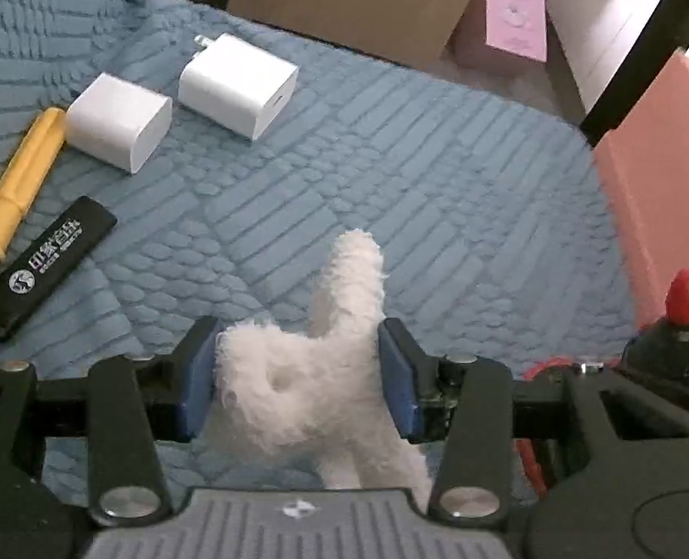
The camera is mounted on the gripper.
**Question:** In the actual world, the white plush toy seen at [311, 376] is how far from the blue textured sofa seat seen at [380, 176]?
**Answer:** Approx. 8.4 inches.

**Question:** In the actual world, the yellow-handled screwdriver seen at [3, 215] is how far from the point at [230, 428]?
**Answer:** Approx. 6.8 inches.

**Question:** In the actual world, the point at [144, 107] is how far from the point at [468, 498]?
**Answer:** Approx. 10.5 inches.

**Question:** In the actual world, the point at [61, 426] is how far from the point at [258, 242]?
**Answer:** Approx. 8.0 inches.

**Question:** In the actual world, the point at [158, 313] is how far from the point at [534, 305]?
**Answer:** Approx. 8.0 inches.

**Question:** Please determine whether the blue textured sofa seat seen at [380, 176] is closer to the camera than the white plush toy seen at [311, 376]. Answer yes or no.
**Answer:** No.

